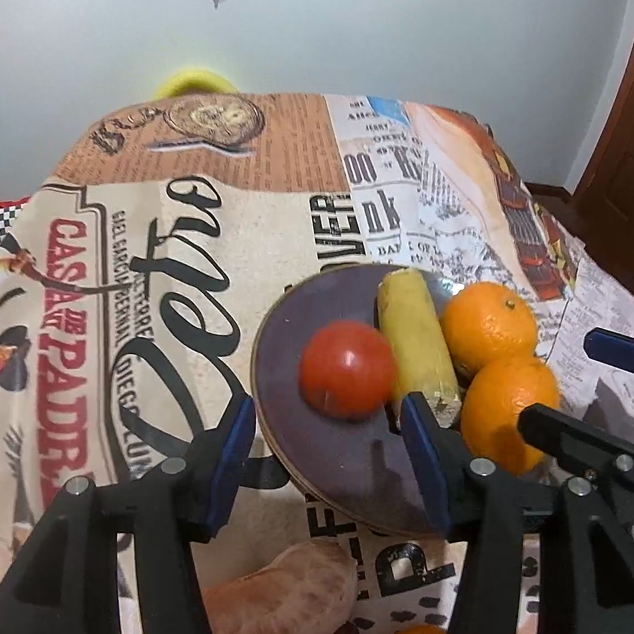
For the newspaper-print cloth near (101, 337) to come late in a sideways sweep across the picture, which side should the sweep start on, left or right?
right
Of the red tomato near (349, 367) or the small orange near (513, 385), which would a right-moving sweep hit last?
the small orange
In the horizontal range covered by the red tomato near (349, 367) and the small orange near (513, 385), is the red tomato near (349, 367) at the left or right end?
left
